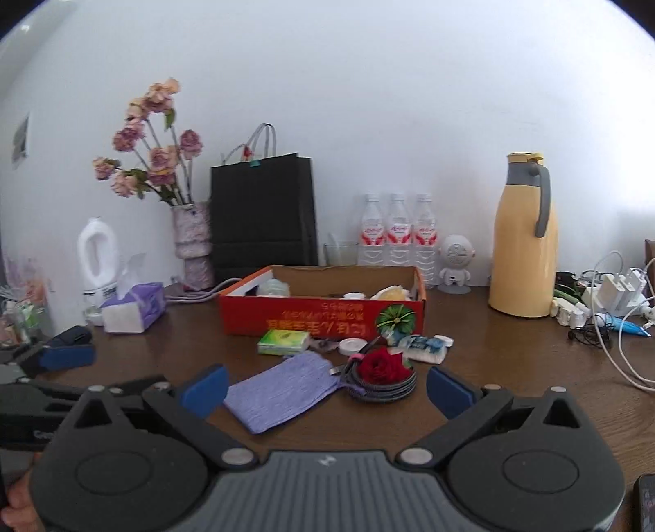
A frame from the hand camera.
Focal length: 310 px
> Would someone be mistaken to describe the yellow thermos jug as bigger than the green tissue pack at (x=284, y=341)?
no
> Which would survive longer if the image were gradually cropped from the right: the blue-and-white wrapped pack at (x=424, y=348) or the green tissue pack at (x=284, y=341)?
the green tissue pack
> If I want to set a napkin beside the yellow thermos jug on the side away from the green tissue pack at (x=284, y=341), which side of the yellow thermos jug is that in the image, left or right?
right
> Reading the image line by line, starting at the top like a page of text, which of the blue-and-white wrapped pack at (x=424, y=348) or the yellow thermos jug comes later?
the blue-and-white wrapped pack
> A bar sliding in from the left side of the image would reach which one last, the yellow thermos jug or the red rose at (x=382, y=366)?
the yellow thermos jug
